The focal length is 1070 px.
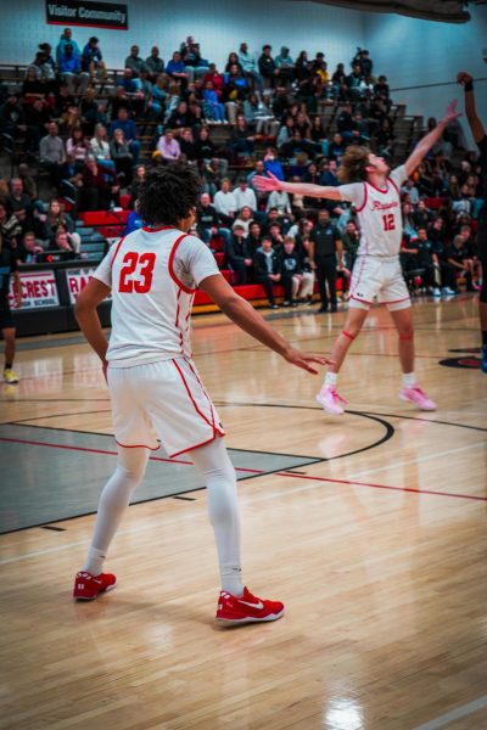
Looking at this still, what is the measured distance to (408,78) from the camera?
3192 cm

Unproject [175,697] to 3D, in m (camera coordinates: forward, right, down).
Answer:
(3.32, -0.21, 1.03)

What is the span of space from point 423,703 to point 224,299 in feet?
5.24

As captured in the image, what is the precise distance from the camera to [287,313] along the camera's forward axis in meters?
18.7

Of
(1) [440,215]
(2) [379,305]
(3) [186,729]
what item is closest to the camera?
(3) [186,729]

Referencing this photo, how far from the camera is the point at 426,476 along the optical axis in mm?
6344

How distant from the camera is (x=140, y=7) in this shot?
85.0 feet

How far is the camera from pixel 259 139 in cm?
2470

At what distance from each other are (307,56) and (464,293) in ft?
35.2

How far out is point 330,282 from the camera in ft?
62.7

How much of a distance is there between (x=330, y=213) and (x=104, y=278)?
19593mm

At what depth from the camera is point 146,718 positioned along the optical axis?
10.4 ft

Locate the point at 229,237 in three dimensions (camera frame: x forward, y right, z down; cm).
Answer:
(1988, -26, -235)

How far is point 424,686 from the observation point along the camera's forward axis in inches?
130

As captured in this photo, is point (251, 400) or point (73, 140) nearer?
point (251, 400)

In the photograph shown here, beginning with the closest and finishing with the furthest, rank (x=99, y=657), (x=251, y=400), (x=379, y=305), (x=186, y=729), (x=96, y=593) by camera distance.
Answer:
(x=186, y=729)
(x=99, y=657)
(x=96, y=593)
(x=251, y=400)
(x=379, y=305)

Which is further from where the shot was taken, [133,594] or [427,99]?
[427,99]

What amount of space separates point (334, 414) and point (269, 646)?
15.8ft

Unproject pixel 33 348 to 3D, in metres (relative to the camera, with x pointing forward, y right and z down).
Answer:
(14.80, -2.90, -0.23)

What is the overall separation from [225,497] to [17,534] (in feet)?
5.89

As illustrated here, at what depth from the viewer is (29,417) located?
9.08 m

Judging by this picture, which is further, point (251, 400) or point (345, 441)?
point (251, 400)

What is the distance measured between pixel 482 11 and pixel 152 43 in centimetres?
994
